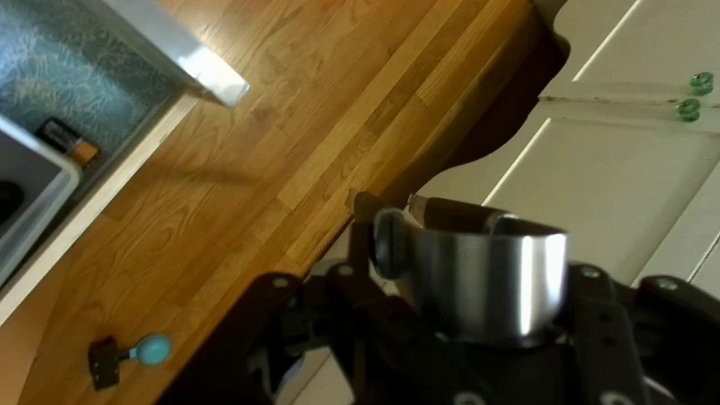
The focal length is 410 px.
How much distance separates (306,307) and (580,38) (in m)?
1.173

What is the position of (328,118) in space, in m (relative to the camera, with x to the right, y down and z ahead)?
(-0.084, -0.217, 1.049)

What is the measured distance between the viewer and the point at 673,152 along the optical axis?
76.6 cm

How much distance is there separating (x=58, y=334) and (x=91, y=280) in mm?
139

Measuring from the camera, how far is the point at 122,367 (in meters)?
0.976

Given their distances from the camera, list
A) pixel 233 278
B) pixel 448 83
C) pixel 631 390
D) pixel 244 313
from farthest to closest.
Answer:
pixel 448 83
pixel 233 278
pixel 244 313
pixel 631 390

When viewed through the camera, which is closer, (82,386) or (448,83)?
(82,386)

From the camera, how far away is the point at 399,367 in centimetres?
8.0

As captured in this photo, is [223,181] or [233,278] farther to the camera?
[233,278]

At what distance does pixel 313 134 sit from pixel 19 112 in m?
0.717

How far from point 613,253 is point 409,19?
2.419 feet

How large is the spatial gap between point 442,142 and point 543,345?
1.212m

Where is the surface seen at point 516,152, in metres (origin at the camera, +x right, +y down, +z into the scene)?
(0.356, -0.118, 0.951)

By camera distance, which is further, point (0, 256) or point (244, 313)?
point (0, 256)

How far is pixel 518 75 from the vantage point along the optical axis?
1.342m

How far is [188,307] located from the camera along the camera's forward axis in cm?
102.2

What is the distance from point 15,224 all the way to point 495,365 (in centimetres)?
42.3

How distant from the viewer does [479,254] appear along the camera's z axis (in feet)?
0.335

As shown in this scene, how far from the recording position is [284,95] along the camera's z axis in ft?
3.191

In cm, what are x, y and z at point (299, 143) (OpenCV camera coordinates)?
(-15.6, -15.0, 103.1)

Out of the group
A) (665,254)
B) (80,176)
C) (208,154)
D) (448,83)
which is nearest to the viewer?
(80,176)

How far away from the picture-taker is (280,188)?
3.429 ft

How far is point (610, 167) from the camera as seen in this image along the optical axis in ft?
2.693
